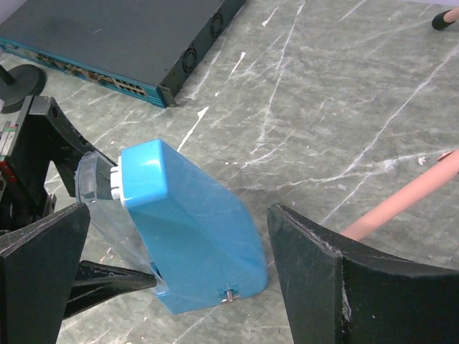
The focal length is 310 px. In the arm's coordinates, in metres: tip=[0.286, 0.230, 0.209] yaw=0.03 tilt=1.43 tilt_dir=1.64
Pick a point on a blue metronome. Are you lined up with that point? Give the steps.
Blue metronome: pixel (171, 220)
Going straight down, the gripper lands at: (203, 245)
Error right in the image ≈ -0.010 m
Error up in the image ≈ 0.004 m
Image right, in the arm's axes = (cos(yaw), sin(yaw)) = (cos(0.03), sin(0.03)) = (1.000, 0.030)
Image up, in the arm's axes = (-sin(yaw), cos(yaw)) = (-0.030, 1.000)
Move = error right × image right + error up × image up = -0.010 × (1.000, 0.030) + 0.004 × (-0.030, 1.000) = (-0.010, 0.004) m
Goal = tip + move = (0.286, 0.230) + (-0.010, 0.004) = (0.276, 0.234) m
Distance to move = √((-0.010)² + 0.004²) = 0.011 m
Lined up (within 0.02 m)? 0.011 < 0.02, so yes
